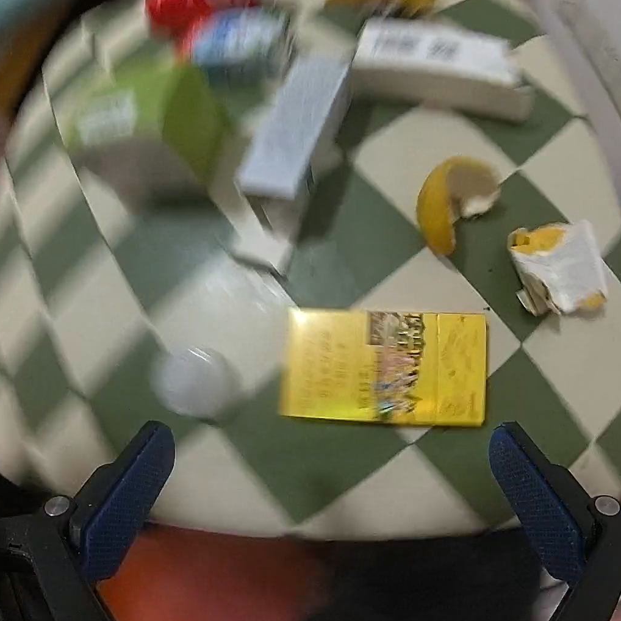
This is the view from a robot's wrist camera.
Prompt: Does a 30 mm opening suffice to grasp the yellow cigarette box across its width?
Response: No.

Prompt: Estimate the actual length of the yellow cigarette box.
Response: Roughly 95 mm.

